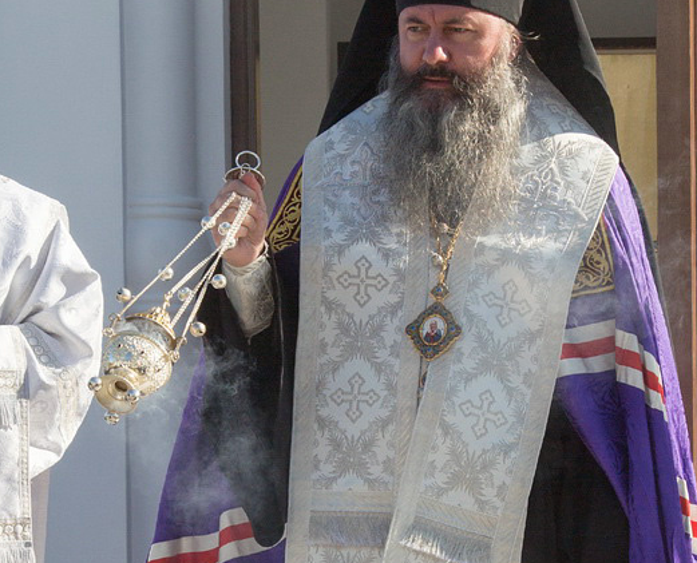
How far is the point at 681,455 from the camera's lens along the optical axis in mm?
4835

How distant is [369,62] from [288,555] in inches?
40.5

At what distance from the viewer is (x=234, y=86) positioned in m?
8.15

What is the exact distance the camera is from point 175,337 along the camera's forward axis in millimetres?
4367

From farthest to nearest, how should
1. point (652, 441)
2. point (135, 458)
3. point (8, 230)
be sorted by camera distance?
point (135, 458) > point (8, 230) > point (652, 441)

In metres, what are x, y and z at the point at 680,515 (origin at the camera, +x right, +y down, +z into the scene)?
(0.49, 0.34, 4.75)

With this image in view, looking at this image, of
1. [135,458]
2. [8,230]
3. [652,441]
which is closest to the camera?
[652,441]

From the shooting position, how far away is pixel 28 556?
19.0 ft

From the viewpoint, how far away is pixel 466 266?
5.12 metres

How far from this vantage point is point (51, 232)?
6.25m

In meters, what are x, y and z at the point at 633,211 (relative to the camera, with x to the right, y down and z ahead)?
(0.45, -0.11, 5.15)

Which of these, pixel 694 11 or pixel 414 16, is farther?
pixel 694 11

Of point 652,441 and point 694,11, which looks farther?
point 694,11

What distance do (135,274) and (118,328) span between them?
3479 mm

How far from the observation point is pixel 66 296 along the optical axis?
6.14 m

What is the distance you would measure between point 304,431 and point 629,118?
881 cm

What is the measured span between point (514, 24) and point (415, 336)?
559 mm

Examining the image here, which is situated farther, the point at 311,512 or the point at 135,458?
the point at 135,458

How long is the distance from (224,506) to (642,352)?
2.81ft

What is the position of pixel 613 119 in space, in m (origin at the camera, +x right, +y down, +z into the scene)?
(0.43, -0.26, 5.34)

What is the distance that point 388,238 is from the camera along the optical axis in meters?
5.22

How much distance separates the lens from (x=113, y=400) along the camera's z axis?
4.22m

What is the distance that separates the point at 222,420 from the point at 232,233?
0.73m
